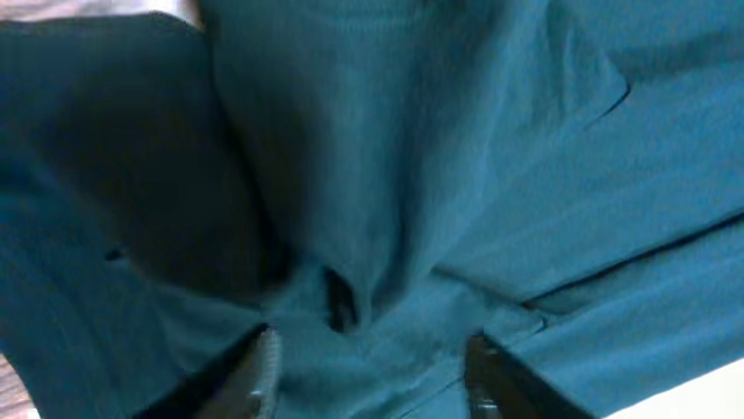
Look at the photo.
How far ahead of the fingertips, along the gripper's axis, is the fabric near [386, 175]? Around 2.8 in to go.
